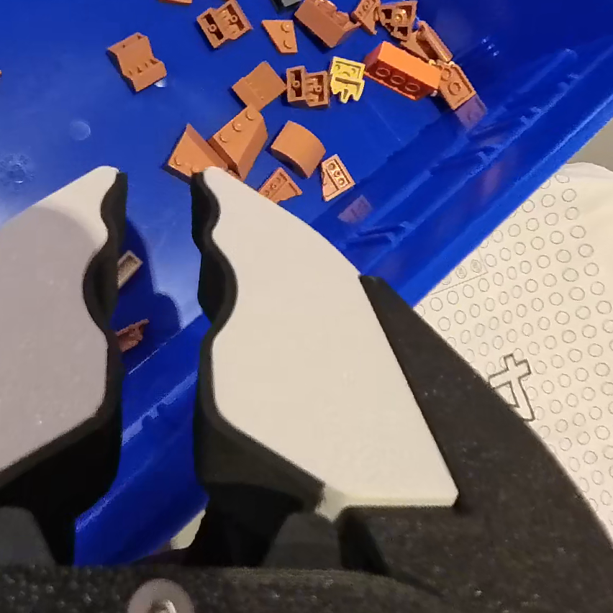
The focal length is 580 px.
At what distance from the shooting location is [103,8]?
22.0 cm

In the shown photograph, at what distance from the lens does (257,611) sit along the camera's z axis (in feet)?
0.184

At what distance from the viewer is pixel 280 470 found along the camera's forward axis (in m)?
0.072

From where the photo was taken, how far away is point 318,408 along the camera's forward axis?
79mm

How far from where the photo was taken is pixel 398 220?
0.206m

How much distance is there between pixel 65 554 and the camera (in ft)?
0.425
